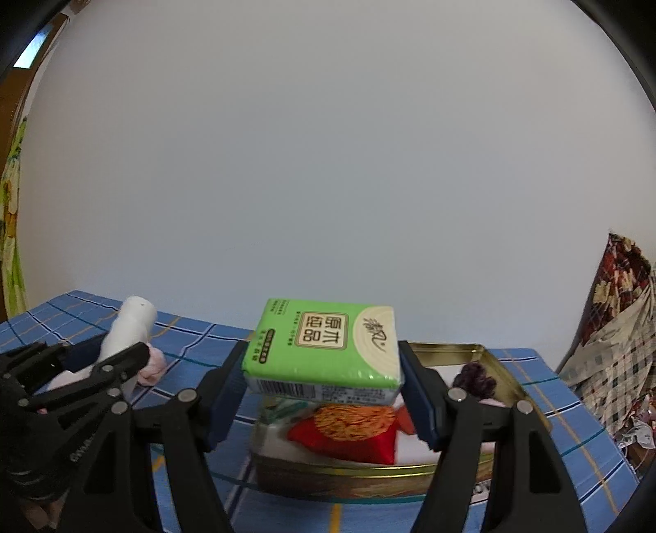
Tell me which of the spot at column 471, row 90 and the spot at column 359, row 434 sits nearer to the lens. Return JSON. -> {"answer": "spot at column 359, row 434"}
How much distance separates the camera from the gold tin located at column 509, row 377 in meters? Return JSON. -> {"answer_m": 0.23}
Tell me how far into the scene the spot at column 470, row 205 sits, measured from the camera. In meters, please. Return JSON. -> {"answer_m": 0.33}
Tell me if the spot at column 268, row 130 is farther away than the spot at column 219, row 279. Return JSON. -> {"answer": false}
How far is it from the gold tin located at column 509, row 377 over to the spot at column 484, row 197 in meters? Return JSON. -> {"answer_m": 0.27}
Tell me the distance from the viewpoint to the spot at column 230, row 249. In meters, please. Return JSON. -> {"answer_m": 0.38}
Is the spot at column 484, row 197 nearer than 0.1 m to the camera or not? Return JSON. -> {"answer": false}
